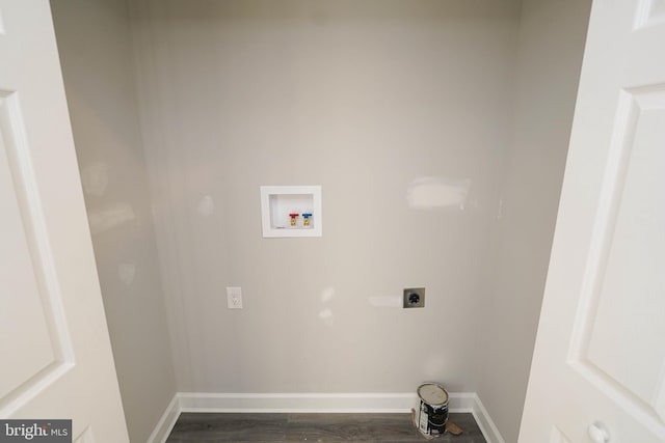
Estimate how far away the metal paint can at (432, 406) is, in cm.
157.7
